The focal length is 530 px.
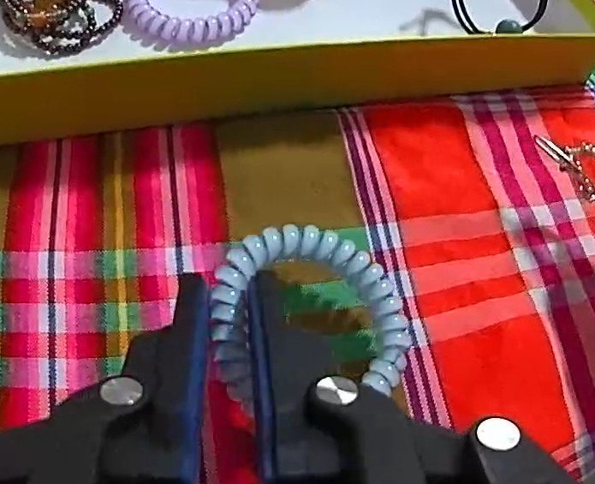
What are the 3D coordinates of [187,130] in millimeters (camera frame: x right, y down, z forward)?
(-35, -36, 165)

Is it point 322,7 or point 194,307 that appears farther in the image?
point 322,7

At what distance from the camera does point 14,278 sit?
0.133 metres

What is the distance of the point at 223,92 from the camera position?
0.157 metres

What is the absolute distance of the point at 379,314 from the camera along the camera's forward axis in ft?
0.448

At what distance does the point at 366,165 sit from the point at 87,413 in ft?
0.400

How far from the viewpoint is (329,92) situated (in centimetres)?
17.1

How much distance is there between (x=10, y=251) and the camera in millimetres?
136

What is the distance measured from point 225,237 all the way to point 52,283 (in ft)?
0.169

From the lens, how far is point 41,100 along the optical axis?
136 mm

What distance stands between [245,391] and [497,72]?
0.151 m

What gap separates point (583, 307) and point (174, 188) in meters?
0.143

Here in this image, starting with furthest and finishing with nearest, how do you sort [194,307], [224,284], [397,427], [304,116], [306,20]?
[306,20], [304,116], [224,284], [194,307], [397,427]

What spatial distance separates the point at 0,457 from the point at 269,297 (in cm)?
6.2

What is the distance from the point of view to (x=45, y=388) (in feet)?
0.405

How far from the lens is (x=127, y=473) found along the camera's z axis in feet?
0.225

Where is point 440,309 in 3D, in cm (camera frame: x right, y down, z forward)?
(4.3, 2.1, 15.5)

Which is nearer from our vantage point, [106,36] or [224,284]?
[224,284]

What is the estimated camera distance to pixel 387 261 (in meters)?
0.158

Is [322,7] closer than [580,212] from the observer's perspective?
No

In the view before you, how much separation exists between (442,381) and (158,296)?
0.084m

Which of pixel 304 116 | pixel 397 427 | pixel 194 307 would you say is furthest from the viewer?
pixel 304 116

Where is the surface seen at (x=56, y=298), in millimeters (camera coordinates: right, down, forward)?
(-65, 17, 134)
